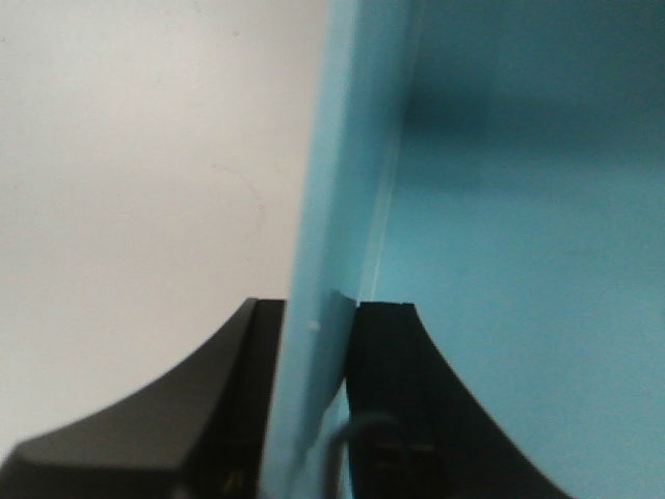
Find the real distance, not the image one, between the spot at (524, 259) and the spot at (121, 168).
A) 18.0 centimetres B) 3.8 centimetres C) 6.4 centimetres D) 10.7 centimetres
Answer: A
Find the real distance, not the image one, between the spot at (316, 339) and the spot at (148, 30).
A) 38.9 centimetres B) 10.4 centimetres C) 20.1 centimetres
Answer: C
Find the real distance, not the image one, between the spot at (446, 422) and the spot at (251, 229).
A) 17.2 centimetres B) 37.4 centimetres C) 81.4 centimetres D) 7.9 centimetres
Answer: A
